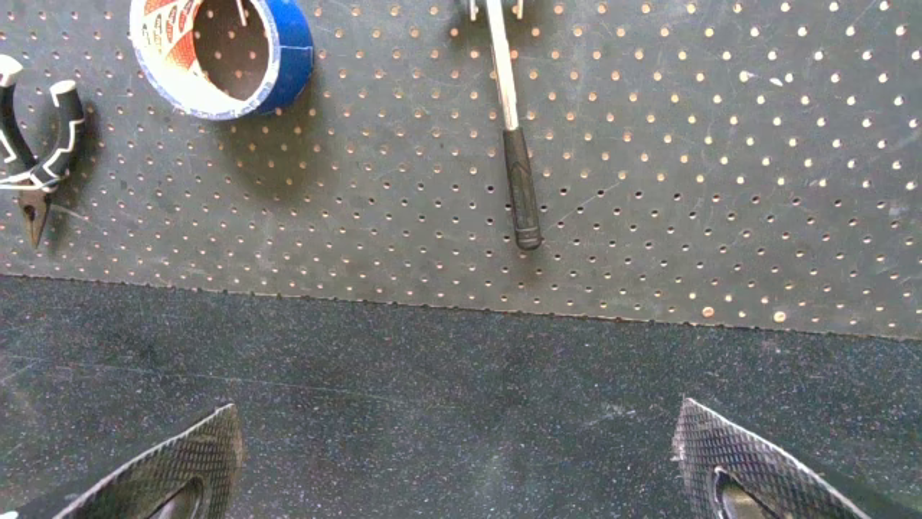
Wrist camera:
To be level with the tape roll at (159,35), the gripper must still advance 260 millimetres.
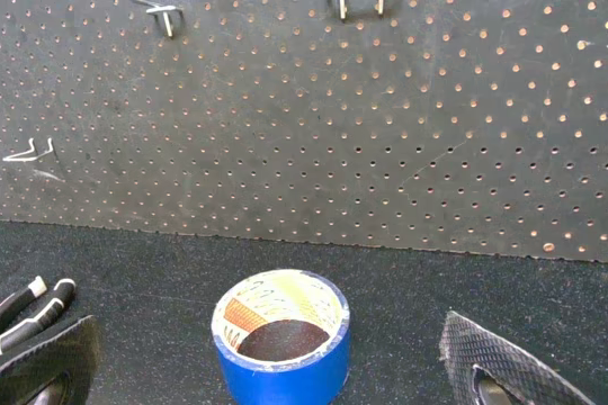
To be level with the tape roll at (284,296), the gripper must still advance 132 millimetres.
